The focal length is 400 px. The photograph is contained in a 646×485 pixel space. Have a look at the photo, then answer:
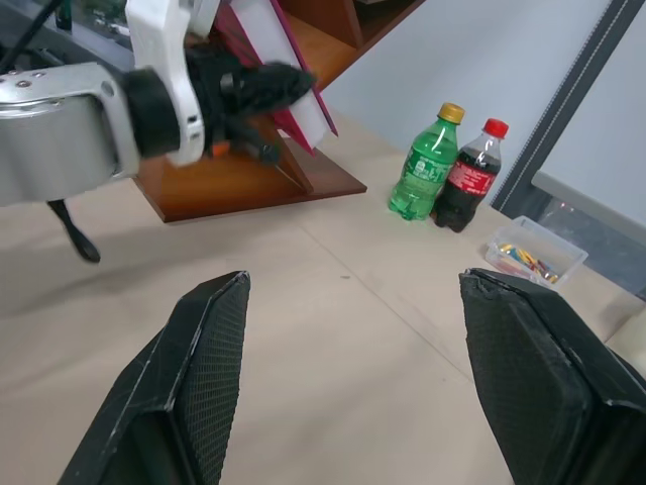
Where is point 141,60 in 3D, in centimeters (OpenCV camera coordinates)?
(-10.5, -10.8, 23.5)

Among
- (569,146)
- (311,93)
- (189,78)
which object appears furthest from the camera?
(569,146)

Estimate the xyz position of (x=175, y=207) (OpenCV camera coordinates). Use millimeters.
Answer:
(-144, -34, 403)

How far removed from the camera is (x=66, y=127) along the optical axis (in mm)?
190

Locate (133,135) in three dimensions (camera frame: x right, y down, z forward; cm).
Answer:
(-10.2, -5.9, 22.1)

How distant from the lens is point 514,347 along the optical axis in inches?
2.84

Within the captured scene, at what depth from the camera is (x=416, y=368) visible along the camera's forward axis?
325 mm

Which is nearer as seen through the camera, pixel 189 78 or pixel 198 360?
pixel 198 360

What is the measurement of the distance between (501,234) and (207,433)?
1.746 feet

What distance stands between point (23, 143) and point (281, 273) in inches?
9.12

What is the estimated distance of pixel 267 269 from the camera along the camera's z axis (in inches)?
14.84

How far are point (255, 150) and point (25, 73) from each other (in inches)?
5.36

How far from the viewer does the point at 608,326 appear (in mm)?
465

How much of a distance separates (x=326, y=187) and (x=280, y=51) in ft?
0.819

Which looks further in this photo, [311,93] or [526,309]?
[311,93]

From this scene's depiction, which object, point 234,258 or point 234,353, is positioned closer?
point 234,353

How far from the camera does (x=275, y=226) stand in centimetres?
43.8

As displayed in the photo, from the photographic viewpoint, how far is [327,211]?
19.62 inches

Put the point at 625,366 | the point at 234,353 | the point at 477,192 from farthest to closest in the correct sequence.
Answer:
the point at 477,192 > the point at 234,353 > the point at 625,366

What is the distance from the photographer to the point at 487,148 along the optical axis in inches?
19.80

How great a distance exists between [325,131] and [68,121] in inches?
9.20

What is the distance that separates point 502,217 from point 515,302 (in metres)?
0.625

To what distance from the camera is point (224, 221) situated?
0.419 meters
